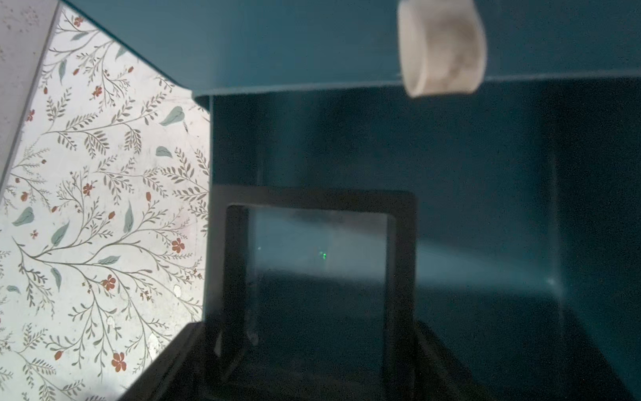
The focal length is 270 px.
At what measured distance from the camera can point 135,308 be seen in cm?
27.3

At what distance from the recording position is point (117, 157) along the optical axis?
0.965 feet

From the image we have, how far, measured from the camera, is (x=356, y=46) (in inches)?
3.13

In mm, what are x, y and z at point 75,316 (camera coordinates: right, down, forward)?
(-273, 120, 283)

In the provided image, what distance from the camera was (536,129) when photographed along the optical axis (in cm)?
15.8

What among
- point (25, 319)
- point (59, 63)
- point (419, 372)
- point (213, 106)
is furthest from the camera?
point (59, 63)

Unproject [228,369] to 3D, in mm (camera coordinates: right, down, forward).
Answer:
(-33, 56, 95)

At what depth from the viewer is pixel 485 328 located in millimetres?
160

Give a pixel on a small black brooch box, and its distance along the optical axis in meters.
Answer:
(400, 263), 0.088 meters

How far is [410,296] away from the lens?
0.088 metres

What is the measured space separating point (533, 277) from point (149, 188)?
1.107ft

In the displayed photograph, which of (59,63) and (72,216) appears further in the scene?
(59,63)

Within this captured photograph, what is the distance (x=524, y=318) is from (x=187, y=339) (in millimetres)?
173

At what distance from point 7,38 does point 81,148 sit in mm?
238

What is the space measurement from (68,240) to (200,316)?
18.8 centimetres

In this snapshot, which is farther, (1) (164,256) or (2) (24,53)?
(2) (24,53)

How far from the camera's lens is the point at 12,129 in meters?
0.326

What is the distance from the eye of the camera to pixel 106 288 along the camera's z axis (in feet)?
0.920
